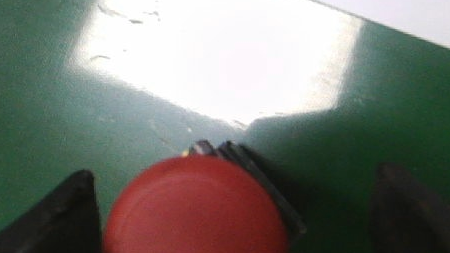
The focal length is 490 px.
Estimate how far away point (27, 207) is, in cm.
18.0
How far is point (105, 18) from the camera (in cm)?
18.8
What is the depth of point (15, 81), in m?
0.189
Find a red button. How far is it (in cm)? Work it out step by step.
Position in the image: (196, 249)
Endpoints: (103, 239), (286, 239)
Apparent size = 286 − 103 = 183 px
Real size ≈ 3.7 cm
Depth = focal length × real size ÷ apparent size = 490 × 3.7 ÷ 183 = 9.9 cm
